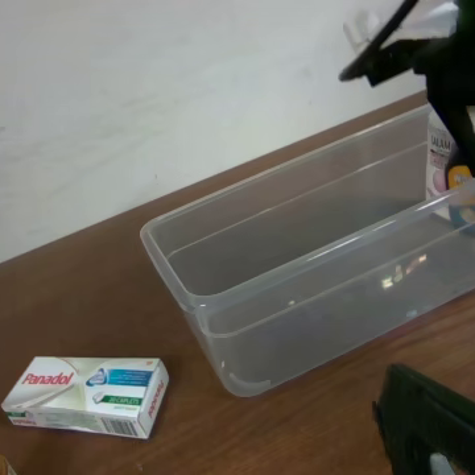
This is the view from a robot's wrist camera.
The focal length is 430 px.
gripper advance to level with the container at (322, 290)	15.7 centimetres
the container at (322, 290) lateral position vs fingertips	9.2 centimetres right
